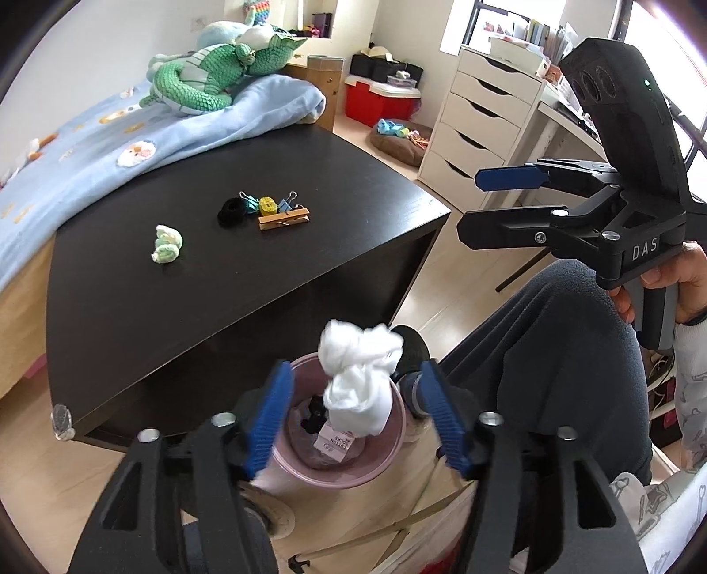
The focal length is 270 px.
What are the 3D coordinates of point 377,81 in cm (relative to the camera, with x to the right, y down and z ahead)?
(12.9, -132.6, 126.6)

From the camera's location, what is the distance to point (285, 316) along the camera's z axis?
12.58 inches

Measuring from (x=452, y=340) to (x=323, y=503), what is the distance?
52.7cm

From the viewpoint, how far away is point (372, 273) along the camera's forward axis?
39.7 centimetres

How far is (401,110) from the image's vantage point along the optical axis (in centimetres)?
141.2

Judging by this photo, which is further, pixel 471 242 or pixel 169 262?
pixel 169 262

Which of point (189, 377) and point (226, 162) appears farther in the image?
point (226, 162)

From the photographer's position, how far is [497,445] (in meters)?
0.06

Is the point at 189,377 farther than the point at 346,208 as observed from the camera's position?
No

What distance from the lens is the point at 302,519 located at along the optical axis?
410 mm

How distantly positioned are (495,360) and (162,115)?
0.95 meters

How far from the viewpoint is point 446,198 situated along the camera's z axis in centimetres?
110.5

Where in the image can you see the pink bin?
(375, 450)

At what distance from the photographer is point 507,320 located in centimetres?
25.5

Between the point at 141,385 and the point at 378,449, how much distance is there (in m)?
0.39

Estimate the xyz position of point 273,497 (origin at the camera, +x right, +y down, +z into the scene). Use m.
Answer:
(-0.165, 0.396, 0.418)

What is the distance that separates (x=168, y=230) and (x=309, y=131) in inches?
15.20

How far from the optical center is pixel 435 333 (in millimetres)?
716
